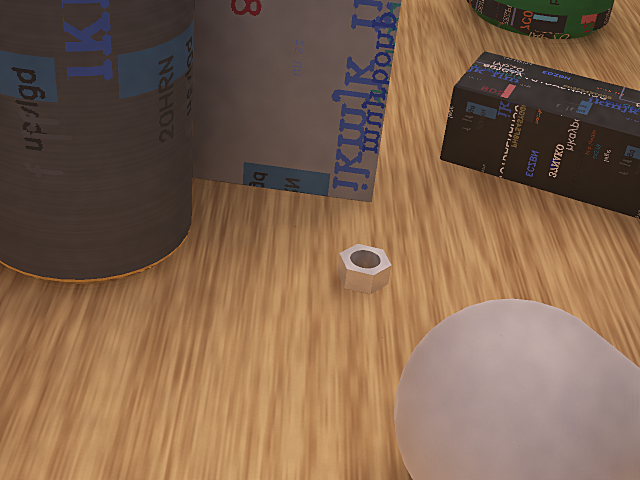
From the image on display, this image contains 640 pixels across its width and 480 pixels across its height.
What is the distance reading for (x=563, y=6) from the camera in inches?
19.83

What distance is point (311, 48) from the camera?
32.1 cm

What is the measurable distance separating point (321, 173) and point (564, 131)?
9.9cm

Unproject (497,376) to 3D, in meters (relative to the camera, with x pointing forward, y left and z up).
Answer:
(0.199, -0.039, -0.030)

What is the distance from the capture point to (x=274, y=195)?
354 mm

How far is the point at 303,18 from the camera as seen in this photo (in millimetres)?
315

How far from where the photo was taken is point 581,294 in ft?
1.044

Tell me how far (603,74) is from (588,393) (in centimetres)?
32.6

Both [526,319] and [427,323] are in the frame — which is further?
[427,323]

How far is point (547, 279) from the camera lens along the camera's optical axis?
32.4cm

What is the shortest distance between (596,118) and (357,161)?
0.097m

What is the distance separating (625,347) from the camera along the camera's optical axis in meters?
0.296

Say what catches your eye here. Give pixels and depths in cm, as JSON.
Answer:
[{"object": "nut", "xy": [364, 268], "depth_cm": 30.5}]

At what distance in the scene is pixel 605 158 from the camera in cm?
35.7

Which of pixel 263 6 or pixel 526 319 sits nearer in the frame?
pixel 526 319

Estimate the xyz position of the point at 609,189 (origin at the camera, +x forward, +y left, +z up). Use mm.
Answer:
(363, -117, 20)

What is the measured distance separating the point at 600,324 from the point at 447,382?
12.1cm
